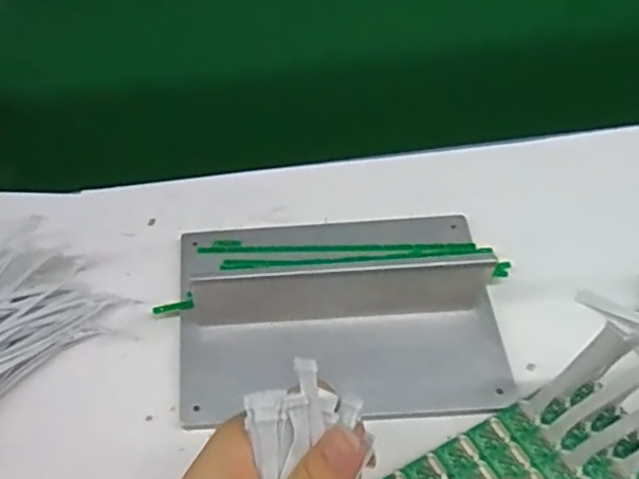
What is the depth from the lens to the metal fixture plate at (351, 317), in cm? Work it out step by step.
Edges: (179, 332), (493, 311)
Actual size across the view ~ 19.5 cm
Size in the image = sqrt((493 - 179)**2 + (332 - 311)**2) = 315 px
Focal length ~ 620 px
Distance = focal length * actual size / size in the image = 620 * 19.5 / 315 = 38.4 cm
